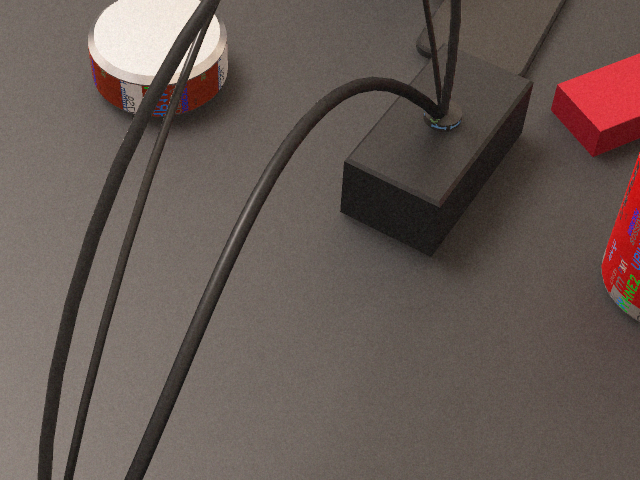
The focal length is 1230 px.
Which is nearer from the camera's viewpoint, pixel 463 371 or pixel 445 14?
pixel 463 371

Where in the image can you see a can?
(143,47)

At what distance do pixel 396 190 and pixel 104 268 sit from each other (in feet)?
0.549

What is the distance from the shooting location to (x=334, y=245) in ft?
2.299

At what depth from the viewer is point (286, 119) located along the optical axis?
0.761 metres

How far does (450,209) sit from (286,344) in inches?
4.68

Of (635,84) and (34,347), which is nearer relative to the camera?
(34,347)

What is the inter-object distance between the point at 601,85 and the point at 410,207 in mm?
167

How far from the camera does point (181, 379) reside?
0.504 m

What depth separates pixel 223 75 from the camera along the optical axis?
76.6 centimetres

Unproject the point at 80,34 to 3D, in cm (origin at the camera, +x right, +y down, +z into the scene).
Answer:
(-15.6, -13.4, 80.3)

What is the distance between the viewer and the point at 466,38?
0.801 meters

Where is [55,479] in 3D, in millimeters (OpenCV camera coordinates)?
(-129, 117, 603)

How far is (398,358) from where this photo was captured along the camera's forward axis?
2.147 ft

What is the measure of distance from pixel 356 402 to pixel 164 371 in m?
0.101

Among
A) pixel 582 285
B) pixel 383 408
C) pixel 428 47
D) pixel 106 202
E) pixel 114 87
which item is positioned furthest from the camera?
pixel 428 47

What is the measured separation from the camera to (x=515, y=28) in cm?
80.9

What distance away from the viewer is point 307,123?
55.6cm
